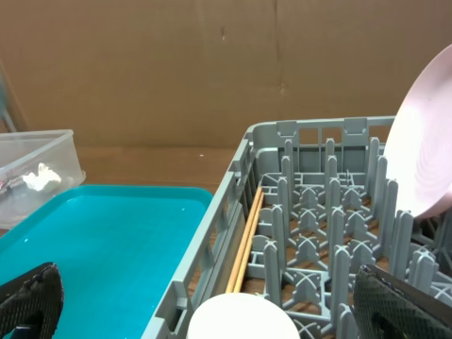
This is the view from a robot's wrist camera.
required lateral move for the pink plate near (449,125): right
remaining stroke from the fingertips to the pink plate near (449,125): 0.23 meters
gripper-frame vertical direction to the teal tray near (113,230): down
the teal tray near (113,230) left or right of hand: left
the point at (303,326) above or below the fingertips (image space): below
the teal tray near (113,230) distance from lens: 0.45 meters
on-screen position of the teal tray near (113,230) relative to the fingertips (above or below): above
